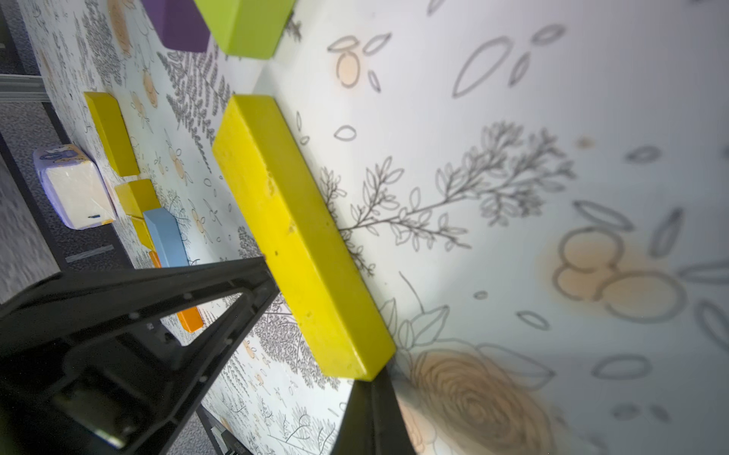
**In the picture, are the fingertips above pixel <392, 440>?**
Yes.

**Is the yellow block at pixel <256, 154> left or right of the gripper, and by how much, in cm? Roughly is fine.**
Around 3 centimetres to the left.

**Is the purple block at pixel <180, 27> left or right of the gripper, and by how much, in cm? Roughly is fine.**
Around 7 centimetres to the left.

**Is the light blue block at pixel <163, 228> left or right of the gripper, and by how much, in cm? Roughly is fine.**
Around 17 centimetres to the left.

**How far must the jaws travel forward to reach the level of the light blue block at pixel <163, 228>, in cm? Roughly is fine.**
Something like 12 centimetres.

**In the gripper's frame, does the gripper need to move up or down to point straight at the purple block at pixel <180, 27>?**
It's up in the gripper's frame.

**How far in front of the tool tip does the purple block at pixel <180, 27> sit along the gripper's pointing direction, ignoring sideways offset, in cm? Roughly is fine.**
It's 5 centimetres.

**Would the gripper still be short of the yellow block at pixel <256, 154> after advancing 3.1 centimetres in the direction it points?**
no

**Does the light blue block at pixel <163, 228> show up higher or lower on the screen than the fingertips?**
In the camera image, the light blue block at pixel <163, 228> appears higher than the fingertips.

